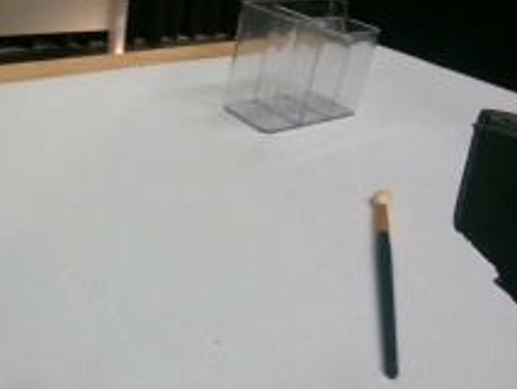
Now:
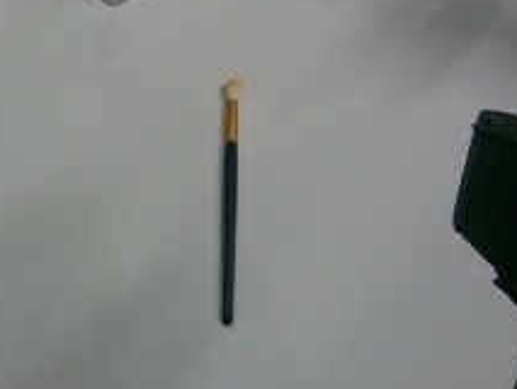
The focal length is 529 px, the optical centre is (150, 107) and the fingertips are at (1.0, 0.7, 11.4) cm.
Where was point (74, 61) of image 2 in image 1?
[229, 161]
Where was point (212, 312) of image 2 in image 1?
[374, 365]
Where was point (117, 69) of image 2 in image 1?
[268, 172]
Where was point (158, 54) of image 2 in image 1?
[307, 169]
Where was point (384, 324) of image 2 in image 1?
out of view
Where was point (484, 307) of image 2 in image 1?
out of view
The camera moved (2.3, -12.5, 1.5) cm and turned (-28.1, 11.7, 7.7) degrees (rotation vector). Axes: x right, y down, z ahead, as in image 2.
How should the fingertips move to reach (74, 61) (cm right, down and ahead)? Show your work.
Match in image 1: (229, 161)
Lens distortion: small
Corrected for the turn = (229, 161) rotated by (28.1, -11.7, -7.7) degrees = (109, -114)
Shift in y = -114 - 61 = -175 px
Pixels from centre = -114 - 107 = -221 px
Depth = (focal length * move down - pixels from centre * move ahead) / shift = (529 * (-12.5) - (-221) * 1.5) / (-175) = (-6612.5 - (-331.5)) / (-175) = -6281 / (-175) = 35.9 cm
Right of the camera = (x - centre x) * depth / focal length = (74 - 150) * 35.9 / 529 = -5.2 cm
Down from the camera = (y - centre y) * depth / focal length = (61 - 107) * 35.9 / 529 = -3.1 cm
Offset = (right, down, depth) - fingertips = (-5.2, -3.1, 35.9) - (1.0, 0.7, 11.4) = (-6.2, -3.8, 24.5) cm
Would the fingertips close on that exact spot? no
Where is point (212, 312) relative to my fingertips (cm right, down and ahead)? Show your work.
Match in image 1: (374, 365)
Lens distortion: small
Corrected for the turn = (374, 365) rotated by (28.1, -11.7, -7.7) degrees = (251, 61)
Shift in y = 61 - 312 = -251 px
Pixels from centre = 61 - 107 = -46 px
Depth = (focal length * move down - pixels from centre * move ahead) / shift = (529 * (-12.5) - (-46) * 1.5) / (-251) = (-6612.5 - (-69)) / (-251) = -6543.5 / (-251) = 26.1 cm
Right of the camera = (x - centre x) * depth / focal length = (212 - 150) * 26.1 / 529 = 3.1 cm
Down from the camera = (y - centre y) * depth / focal length = (312 - 107) * 26.1 / 529 = 10.1 cm
Offset = (right, down, depth) - fingertips = (3.1, 10.1, 26.1) - (1.0, 0.7, 11.4) = (2.1, 9.4, 14.7) cm
Would the fingertips close on that exact spot? no
